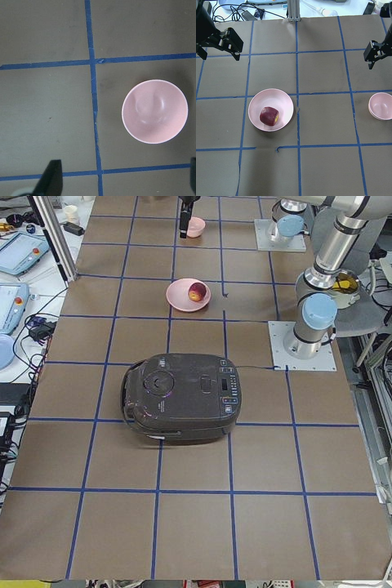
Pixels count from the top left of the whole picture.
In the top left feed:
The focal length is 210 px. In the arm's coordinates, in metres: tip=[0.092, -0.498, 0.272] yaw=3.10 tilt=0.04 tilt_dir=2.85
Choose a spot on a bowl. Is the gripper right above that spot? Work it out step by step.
Bowl: pixel (154, 111)
Spot straight below the gripper: (111, 101)
Gap right in the picture ≈ 0.086 m
Gap up in the picture ≈ -0.021 m
Picture right, in the arm's axes = (cos(yaw), sin(yaw)) = (cos(3.10), sin(3.10)) = (-0.999, 0.042)
Picture up, in the arm's axes = (-sin(yaw), cos(yaw)) = (-0.042, -0.999)
Move = gap right · picture right + gap up · picture up = 0.086 · (-0.999, 0.042) + (-0.021) · (-0.042, -0.999) = (-0.085, 0.025) m
New position = tip + move = (0.092, -0.498) + (-0.085, 0.025) = (0.007, -0.473) m
Distance to move = √((-0.085)² + 0.025²) = 0.089 m
Lined up (within 0.02 m)? 0.089 ≥ 0.02, so no
